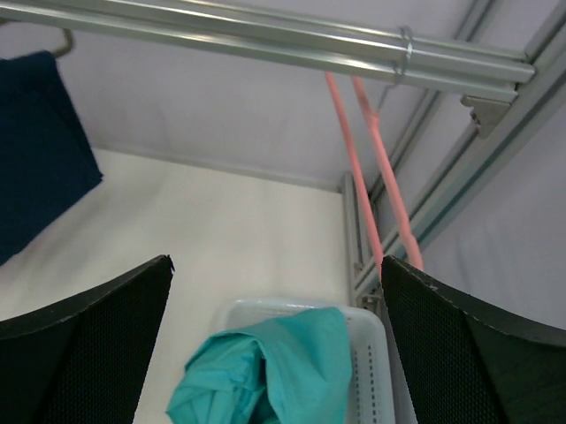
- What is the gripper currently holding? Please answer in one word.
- Nothing
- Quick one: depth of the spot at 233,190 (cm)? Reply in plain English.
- Somewhere near 81 centimeters.
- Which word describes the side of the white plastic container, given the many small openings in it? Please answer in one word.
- Perforated
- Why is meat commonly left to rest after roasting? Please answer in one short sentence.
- Resting helps the meat retain its juices when it is cut.
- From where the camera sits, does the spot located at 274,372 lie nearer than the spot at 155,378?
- Yes.
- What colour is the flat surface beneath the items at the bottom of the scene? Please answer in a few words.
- White or off-white
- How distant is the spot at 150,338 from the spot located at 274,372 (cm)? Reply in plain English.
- I get 27 centimeters.
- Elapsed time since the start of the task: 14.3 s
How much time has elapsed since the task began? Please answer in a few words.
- 14.3 seconds
